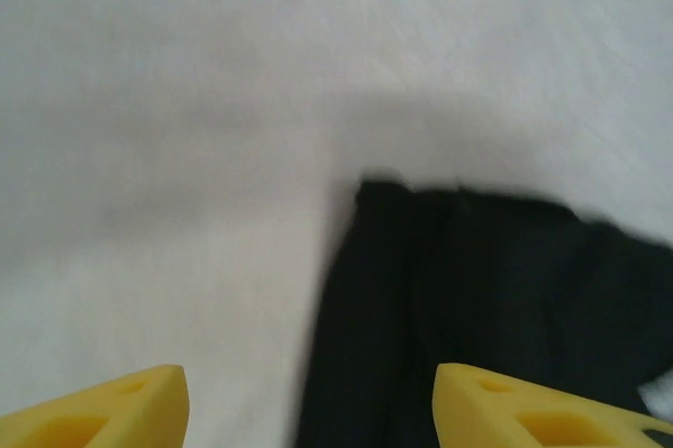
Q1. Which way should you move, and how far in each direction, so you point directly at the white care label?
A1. 141 mm to the right, 68 mm down.

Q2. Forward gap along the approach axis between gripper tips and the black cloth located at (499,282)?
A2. 62 mm.

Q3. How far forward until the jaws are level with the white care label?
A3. 62 mm.

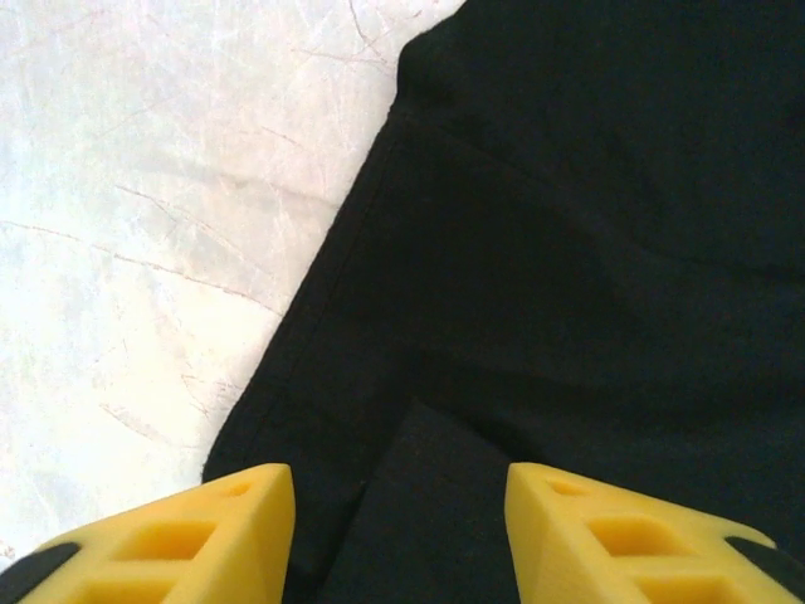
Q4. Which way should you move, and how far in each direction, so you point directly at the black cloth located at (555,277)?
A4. 46 mm to the right, 17 mm up.

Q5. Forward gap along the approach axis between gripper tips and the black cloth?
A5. 63 mm.

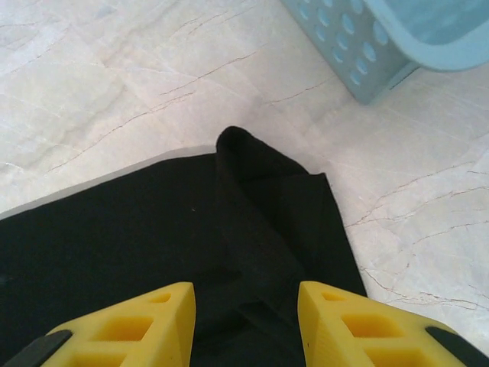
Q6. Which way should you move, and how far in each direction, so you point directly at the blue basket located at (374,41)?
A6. 49 mm to the right, 71 mm up.

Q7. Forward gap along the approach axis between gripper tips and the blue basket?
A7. 57 mm.

